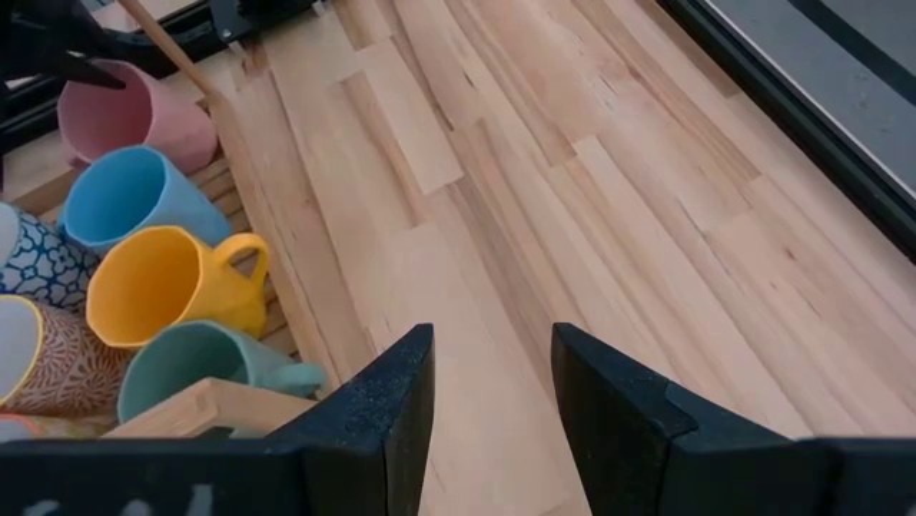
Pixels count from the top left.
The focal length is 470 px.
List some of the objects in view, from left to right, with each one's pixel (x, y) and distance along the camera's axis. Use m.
- blue patterned mug: [36, 264], 0.355 m
- brown patterned mug: [52, 363], 0.310 m
- blue mug: [129, 189], 0.389 m
- yellow mug: [156, 278], 0.358 m
- teal mug: [183, 354], 0.310 m

